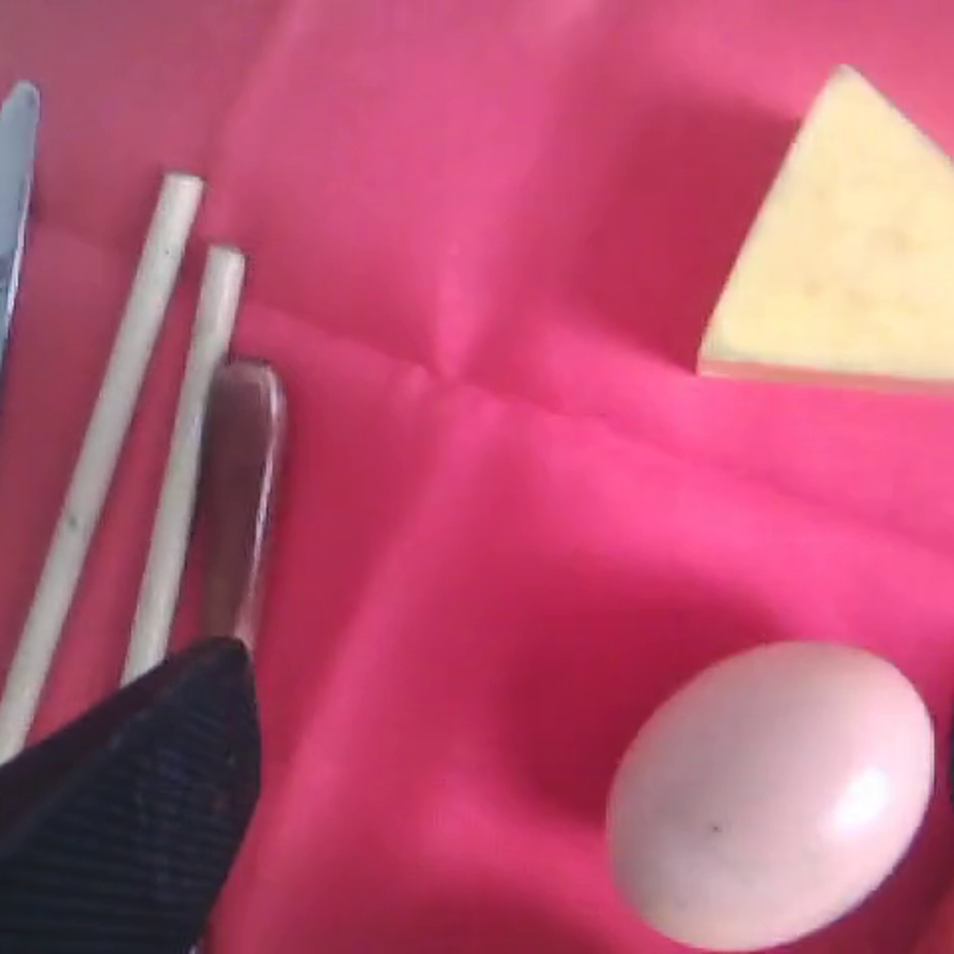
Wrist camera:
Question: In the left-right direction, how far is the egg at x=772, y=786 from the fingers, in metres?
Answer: About 0.023 metres right, I think.

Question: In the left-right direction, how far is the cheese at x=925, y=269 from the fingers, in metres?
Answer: About 0.046 metres right, I think.

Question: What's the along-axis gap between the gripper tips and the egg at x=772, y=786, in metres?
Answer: 0.015 metres.

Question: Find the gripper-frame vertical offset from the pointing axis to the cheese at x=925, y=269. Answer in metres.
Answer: Shift 0.046 metres up.

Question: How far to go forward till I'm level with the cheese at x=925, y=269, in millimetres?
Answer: Approximately 42 millimetres.

